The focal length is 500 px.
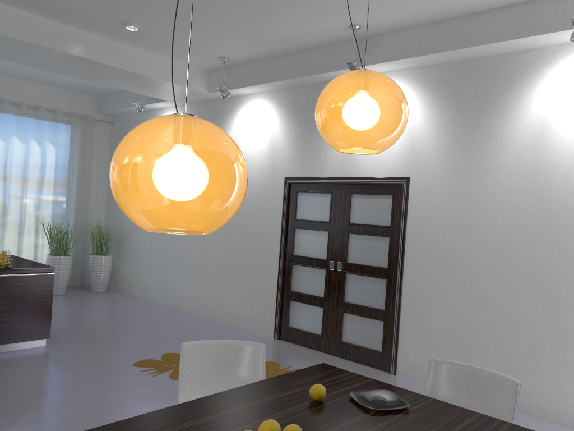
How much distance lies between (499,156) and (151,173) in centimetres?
411

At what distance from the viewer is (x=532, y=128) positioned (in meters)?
4.37

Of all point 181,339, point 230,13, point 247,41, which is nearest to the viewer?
point 230,13

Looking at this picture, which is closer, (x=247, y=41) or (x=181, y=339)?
(x=247, y=41)

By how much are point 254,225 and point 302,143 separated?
1.31 meters

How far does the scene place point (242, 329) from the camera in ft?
22.1

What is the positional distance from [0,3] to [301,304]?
15.0 feet

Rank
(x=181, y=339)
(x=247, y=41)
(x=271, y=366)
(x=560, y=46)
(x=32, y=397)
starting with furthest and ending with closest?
(x=181, y=339) → (x=247, y=41) → (x=271, y=366) → (x=560, y=46) → (x=32, y=397)

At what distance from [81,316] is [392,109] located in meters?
6.24

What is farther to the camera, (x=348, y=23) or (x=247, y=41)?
(x=247, y=41)

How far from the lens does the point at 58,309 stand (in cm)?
715

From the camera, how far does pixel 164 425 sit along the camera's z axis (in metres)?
1.84

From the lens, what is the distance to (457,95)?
4845 mm

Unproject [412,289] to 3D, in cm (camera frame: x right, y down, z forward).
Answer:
(128, 76, 507)

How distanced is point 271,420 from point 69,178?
817 cm

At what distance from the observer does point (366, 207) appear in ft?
18.2

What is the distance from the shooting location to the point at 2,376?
4.36 metres

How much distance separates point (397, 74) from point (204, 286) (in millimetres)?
4042

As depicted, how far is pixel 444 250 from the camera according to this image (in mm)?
4862

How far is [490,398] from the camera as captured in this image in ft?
8.87

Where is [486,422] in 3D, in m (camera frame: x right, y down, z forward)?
(0.83, 0.87, 2.08)

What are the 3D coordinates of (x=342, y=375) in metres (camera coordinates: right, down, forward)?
(0.29, 0.83, 2.57)

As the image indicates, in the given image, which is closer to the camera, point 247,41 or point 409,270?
point 409,270
